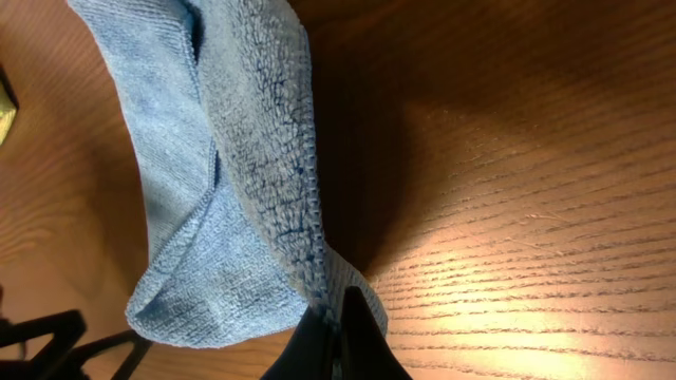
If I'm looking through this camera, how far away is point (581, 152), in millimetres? ~124 mm.
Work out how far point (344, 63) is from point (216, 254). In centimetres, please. ~14.2 cm.
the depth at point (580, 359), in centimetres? ~14.0 cm.
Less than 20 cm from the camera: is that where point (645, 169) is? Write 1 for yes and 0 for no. 1
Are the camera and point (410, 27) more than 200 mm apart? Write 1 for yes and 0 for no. 0
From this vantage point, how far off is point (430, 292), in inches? ~6.6 in.
